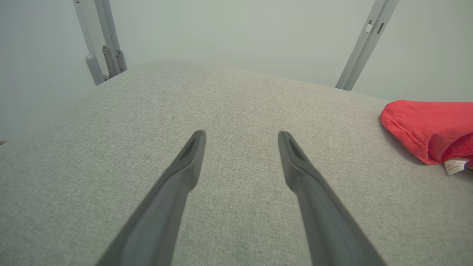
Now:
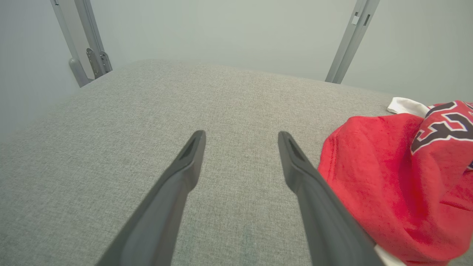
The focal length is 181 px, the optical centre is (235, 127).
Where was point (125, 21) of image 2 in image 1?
[141, 21]
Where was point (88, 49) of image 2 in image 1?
[104, 47]
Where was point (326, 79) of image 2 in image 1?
[336, 86]
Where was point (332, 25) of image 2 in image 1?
[345, 32]
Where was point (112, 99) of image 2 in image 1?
[131, 97]
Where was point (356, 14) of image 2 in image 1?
[370, 22]
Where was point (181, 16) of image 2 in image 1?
[197, 18]
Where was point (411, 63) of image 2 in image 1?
[424, 73]
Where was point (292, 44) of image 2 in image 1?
[304, 50]
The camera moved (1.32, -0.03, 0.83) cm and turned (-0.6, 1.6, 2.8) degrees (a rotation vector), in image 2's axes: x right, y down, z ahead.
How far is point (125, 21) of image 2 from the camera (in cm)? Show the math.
Same point in image 1: (141, 21)
Lens distortion: small
With the camera's turn undone = (141, 21) rotated by (0.6, -1.6, -2.8) degrees = (129, 22)
Shift in x = 129 − 125 = 4 px, too small to triangulate
Depth by eye ≈ 69.7 cm
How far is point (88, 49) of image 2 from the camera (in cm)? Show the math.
Same point in image 1: (104, 47)
Lens distortion: too large to triangulate
Depth by eye ≈ 74.9 cm
